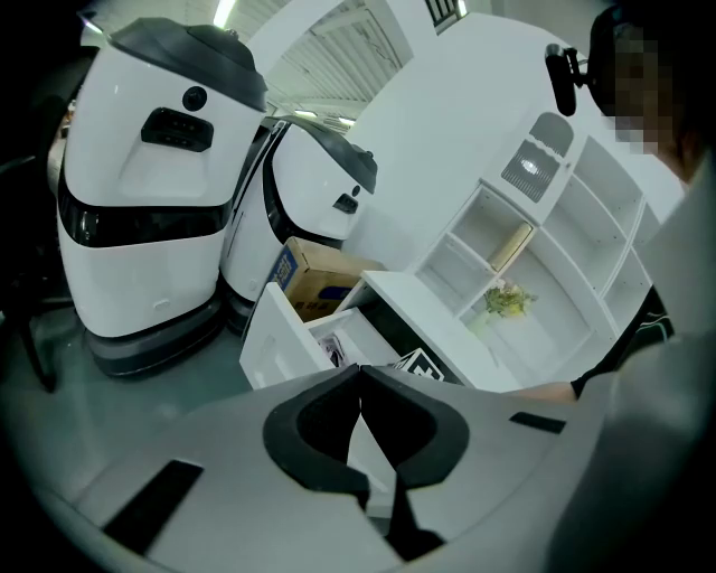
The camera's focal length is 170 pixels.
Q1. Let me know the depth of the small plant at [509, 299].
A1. 62.1 centimeters.

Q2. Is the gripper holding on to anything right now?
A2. Nothing, it looks empty

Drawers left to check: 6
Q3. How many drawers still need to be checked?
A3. There are 6 drawers left to check.

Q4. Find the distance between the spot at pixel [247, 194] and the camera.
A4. 59.8 centimeters.

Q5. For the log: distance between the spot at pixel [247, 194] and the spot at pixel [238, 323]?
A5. 63.2 centimeters.

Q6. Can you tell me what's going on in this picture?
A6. A fisheye view past a black gripper shows a white cabinet with an open drawer, two large white and black machines, a cardboard box and a person off to the right.

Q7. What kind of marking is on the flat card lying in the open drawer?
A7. A black and white pattern

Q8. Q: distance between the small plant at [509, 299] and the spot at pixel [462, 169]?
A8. 75.1 centimeters.

